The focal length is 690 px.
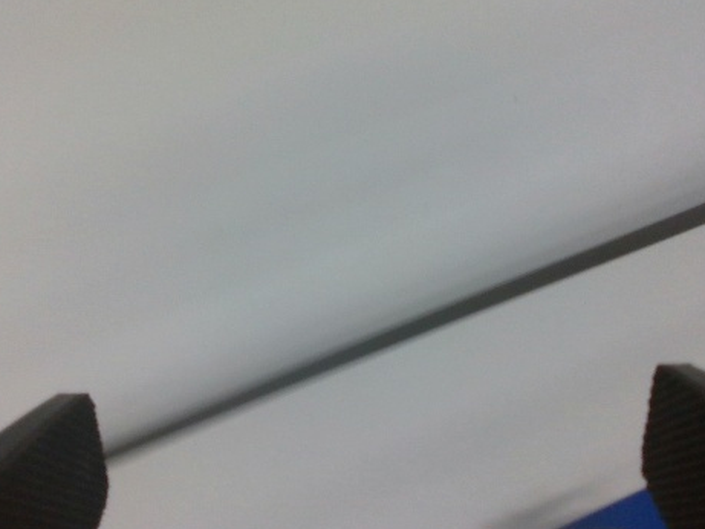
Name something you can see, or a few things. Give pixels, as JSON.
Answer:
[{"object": "mat", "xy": [621, 522]}]

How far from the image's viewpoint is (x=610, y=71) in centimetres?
59.9

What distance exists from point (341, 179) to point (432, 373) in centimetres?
22.0

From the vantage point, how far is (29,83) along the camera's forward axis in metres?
0.432

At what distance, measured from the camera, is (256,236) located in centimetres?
58.4

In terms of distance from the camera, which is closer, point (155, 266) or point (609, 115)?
point (155, 266)

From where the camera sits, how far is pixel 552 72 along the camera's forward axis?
1.898 feet

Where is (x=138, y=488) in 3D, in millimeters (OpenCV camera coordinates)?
(-198, 208, 643)

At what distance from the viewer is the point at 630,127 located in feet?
2.163

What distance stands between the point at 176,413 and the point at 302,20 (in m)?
0.425

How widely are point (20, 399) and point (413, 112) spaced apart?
0.423 m

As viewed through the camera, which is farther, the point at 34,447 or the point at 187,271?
the point at 187,271

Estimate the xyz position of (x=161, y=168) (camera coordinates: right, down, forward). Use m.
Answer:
(-0.139, -0.069, 0.503)

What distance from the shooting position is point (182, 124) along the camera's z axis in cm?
48.9

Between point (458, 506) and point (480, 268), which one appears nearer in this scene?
point (458, 506)

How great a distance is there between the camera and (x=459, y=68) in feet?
1.774

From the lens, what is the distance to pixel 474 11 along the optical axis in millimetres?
511

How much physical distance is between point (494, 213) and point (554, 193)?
6.6 cm
